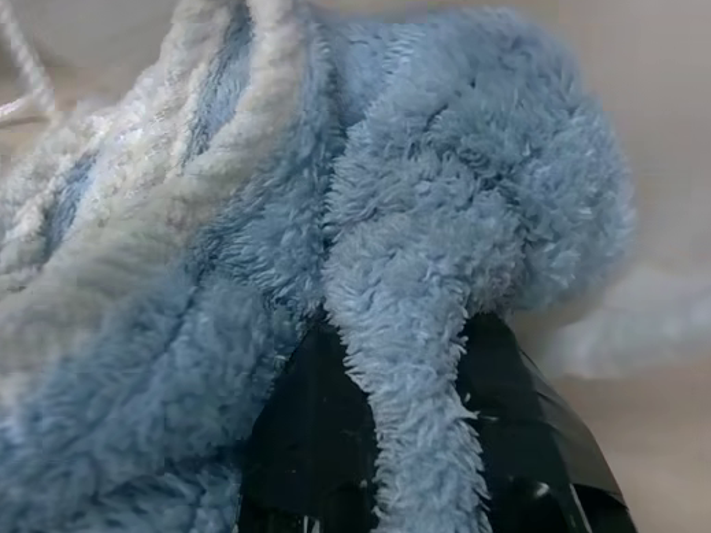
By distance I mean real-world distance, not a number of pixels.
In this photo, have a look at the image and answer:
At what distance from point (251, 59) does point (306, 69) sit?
0.012 meters

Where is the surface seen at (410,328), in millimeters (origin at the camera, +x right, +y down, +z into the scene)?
(6, 7, 63)

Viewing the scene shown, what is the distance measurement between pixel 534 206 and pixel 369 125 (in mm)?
26

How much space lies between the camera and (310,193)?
74 mm

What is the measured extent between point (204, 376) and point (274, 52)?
1.88 inches

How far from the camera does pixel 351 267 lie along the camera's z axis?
70 mm

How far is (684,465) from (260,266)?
95mm

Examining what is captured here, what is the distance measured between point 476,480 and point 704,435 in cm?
8.0

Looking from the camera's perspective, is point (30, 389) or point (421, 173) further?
point (421, 173)

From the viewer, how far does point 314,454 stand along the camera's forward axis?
5.6cm

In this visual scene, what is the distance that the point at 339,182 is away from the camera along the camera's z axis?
7.5 cm

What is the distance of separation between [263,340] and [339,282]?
0.48 inches

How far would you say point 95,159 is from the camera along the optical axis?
0.098 m

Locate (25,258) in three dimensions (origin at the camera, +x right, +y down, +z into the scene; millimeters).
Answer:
(-57, -1, 90)

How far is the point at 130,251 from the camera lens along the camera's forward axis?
62mm

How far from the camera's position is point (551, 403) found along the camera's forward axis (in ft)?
0.204

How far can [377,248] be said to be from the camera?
2.77 inches

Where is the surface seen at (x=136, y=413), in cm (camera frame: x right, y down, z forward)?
(-2.3, 1.6, 5.7)

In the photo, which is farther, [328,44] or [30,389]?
[328,44]

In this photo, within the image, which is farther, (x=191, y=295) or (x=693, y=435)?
(x=693, y=435)

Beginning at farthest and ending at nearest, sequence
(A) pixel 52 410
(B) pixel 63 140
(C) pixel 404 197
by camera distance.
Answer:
(B) pixel 63 140 > (C) pixel 404 197 > (A) pixel 52 410

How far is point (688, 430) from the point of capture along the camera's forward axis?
11.0 cm

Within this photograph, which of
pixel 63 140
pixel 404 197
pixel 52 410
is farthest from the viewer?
pixel 63 140
